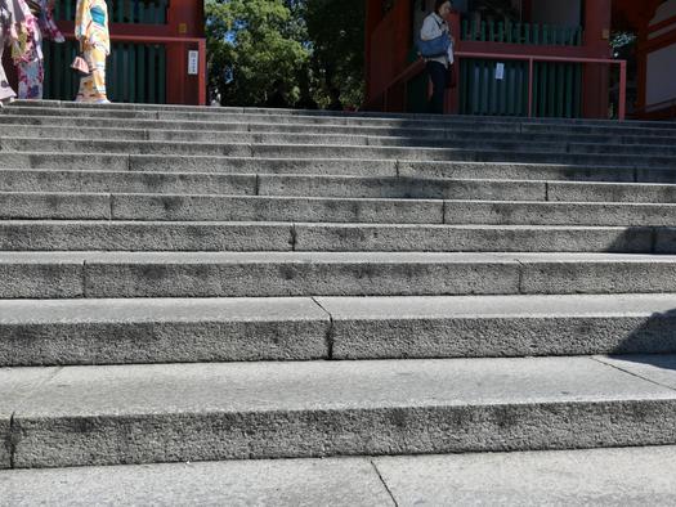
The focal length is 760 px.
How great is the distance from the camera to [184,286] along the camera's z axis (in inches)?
160

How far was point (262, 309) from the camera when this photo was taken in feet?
12.3

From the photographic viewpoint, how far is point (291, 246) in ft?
16.0

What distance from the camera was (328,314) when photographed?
362cm

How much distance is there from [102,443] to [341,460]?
0.88 meters

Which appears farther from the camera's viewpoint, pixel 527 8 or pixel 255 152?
pixel 527 8

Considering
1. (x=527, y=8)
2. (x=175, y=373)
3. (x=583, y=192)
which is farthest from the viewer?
(x=527, y=8)

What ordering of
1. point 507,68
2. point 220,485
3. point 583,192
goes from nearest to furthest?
point 220,485 → point 583,192 → point 507,68

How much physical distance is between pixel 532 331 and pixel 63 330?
2197 mm

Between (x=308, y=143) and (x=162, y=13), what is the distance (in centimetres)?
537

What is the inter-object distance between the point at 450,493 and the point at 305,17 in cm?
2364

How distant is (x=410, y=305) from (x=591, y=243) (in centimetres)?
190

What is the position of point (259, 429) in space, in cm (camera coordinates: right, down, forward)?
(-29, 65, 279)

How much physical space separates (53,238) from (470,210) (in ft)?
9.47

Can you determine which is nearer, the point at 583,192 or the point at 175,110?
the point at 583,192

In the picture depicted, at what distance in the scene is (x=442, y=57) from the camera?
1105 cm

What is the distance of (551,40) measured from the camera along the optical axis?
12.7 metres

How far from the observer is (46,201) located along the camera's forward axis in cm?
498

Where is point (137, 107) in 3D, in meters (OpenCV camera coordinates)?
(-2.24, -1.63, 8.37)

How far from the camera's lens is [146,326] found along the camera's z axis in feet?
11.1

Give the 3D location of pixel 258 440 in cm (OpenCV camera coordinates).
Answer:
(-30, 70, 280)

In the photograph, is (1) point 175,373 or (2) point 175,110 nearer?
(1) point 175,373

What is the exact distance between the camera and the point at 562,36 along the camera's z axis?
12.7 m
